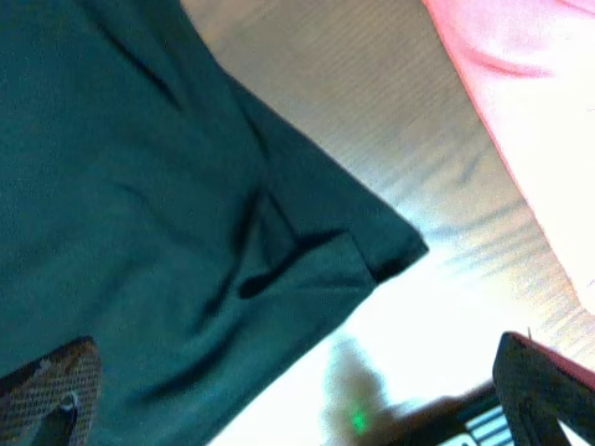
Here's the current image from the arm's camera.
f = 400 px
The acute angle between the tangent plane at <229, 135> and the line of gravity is 89°.
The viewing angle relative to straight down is 23°.
